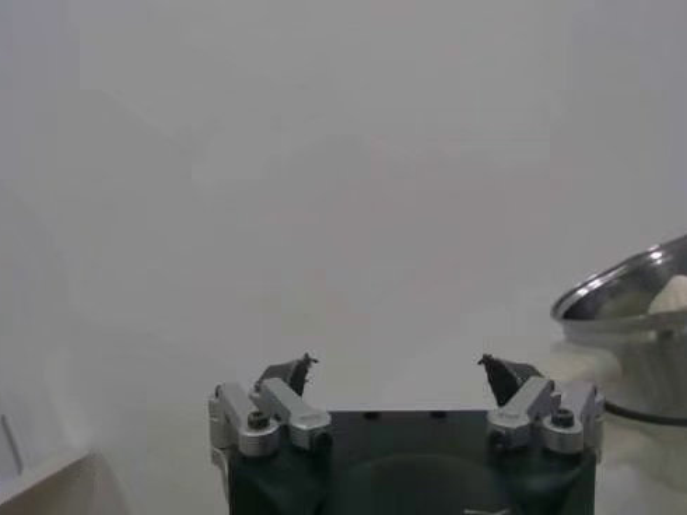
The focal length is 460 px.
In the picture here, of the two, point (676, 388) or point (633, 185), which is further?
point (633, 185)

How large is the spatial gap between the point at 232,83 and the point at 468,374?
54.1 cm

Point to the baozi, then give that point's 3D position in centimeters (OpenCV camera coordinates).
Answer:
[686,294], at (30.5, 3.3, 38.7)

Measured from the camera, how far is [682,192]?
62.4 cm

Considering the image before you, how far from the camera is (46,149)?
68.0 cm

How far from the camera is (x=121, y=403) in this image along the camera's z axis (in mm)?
690

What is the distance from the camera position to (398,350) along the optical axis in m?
0.676

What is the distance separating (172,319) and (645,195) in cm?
70.5

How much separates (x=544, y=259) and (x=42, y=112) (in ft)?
2.458

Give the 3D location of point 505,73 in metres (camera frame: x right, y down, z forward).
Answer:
(0.233, -0.263, 0.645)

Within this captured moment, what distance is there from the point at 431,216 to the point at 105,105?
49.2 cm

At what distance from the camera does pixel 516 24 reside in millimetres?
640

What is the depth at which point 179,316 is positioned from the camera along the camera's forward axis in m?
0.682

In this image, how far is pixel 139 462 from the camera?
692 millimetres

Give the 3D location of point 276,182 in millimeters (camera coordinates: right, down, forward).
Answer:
(-95, -107, 670)

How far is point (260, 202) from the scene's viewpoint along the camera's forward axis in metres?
0.672
